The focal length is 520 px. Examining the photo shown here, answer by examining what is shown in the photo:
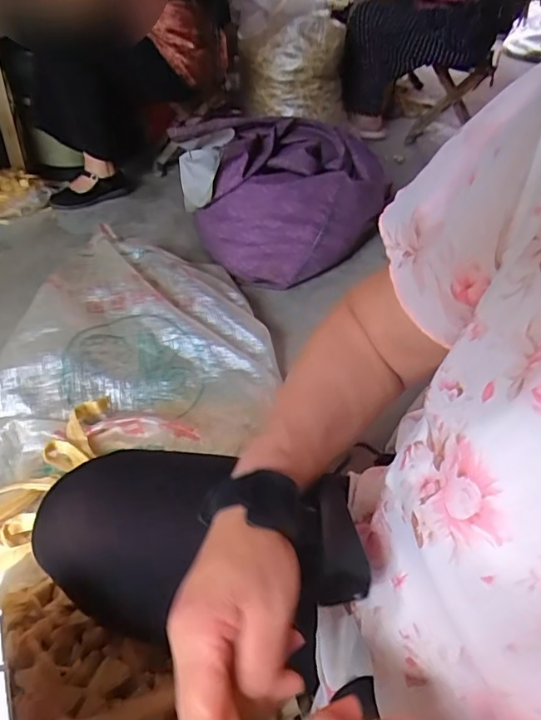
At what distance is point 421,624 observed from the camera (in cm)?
28.3

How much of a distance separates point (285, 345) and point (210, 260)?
1.074 feet

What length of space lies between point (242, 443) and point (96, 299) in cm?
44.9

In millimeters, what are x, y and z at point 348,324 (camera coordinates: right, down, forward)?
(60, -27, 398)

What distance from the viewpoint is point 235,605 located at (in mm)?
249

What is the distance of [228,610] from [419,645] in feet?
0.37

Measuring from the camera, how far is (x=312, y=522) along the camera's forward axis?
0.30 metres

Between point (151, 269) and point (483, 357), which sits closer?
point (483, 357)

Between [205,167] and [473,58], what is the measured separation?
1.48m

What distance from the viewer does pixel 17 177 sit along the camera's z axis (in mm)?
1428

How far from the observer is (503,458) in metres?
0.23

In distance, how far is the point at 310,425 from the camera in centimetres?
33.7

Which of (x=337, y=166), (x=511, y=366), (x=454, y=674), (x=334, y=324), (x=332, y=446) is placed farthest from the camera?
(x=337, y=166)

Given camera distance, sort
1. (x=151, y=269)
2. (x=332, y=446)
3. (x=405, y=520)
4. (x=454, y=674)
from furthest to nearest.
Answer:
(x=151, y=269) → (x=332, y=446) → (x=405, y=520) → (x=454, y=674)

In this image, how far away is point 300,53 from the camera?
1.73 metres

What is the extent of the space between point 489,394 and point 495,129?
139 millimetres

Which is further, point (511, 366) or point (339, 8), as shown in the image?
point (339, 8)

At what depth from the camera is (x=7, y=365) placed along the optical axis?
2.923ft

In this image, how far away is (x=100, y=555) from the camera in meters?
0.40

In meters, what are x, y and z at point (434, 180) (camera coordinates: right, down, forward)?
(0.098, -0.108, 0.309)

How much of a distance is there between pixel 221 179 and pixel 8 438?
2.592 feet

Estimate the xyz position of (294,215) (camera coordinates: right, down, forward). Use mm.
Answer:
(58, -356, 1271)

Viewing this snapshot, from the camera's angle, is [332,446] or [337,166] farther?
[337,166]
